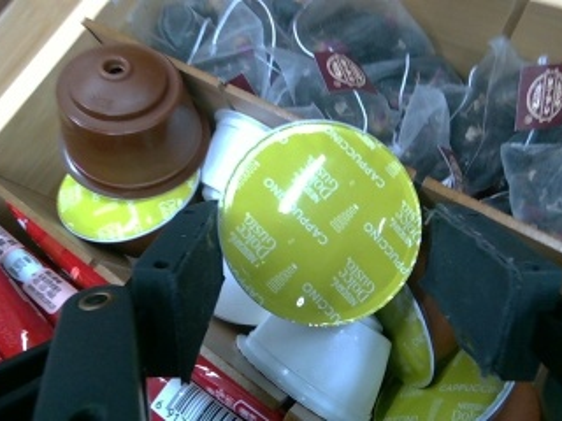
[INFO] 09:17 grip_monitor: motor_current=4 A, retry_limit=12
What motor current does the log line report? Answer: The log line reports a motor current of 4 A.
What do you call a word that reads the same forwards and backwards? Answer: A word that reads the same in both directions is called a palindrome.
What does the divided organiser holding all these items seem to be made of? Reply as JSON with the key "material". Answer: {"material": "wood"}
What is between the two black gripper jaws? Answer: A capsule with a yellow-green lid
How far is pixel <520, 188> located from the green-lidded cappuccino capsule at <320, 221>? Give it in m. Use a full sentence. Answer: Pixel <520, 188> and the green-lidded cappuccino capsule at <320, 221> sit about 0.079 m from each other.
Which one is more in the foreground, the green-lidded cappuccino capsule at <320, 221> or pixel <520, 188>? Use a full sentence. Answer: Looking at the green-lidded cappuccino capsule at <320, 221> and pixel <520, 188>, the camera sits closer to the green-lidded cappuccino capsule at <320, 221>.
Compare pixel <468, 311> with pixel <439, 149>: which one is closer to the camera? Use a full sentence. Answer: For pixel <468, 311> versus pixel <439, 149>, closer to the camera is pixel <468, 311>.
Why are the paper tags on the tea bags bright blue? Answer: The tags aren't bright blue; they are dark red with a pale printed emblem.
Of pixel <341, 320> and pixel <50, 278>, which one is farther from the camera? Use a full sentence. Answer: Between pixel <50, 278> and pixel <341, 320>, the object deeper in the scene is pixel <50, 278>.
